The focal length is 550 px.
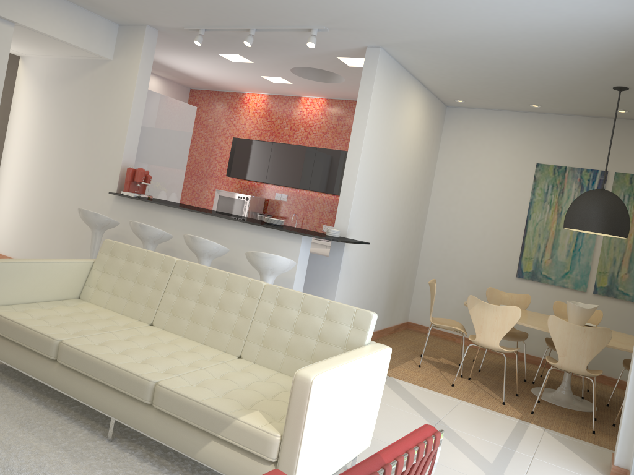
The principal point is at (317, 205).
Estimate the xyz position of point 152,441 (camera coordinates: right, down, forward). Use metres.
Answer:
(-0.92, 1.33, 3.08)

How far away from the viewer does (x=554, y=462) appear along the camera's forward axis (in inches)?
151

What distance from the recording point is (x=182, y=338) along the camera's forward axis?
367cm

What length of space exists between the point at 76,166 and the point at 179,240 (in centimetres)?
195

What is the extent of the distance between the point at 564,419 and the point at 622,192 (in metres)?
3.06

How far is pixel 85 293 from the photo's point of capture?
4210mm

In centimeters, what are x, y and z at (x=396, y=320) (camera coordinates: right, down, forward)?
(106, 154, 731)

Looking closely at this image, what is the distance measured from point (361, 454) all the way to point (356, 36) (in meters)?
3.78

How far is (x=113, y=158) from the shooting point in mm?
6414

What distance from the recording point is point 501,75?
5.82 metres

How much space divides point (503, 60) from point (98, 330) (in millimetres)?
4300

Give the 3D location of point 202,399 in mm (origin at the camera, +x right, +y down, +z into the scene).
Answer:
(-566, 960, 2701)

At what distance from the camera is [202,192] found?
9757mm

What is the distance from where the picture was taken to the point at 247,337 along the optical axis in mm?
3484

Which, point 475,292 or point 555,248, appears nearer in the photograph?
point 555,248

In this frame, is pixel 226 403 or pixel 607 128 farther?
pixel 607 128

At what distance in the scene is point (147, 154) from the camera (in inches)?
271

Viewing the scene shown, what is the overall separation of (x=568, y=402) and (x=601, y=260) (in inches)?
80.3

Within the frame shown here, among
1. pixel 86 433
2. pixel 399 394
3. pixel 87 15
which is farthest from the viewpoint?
pixel 87 15

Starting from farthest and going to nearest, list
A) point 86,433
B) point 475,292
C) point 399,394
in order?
point 475,292 → point 399,394 → point 86,433

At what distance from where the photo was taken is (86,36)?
6.23m

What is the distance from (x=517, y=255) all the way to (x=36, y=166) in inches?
250

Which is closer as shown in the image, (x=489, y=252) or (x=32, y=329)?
(x=32, y=329)
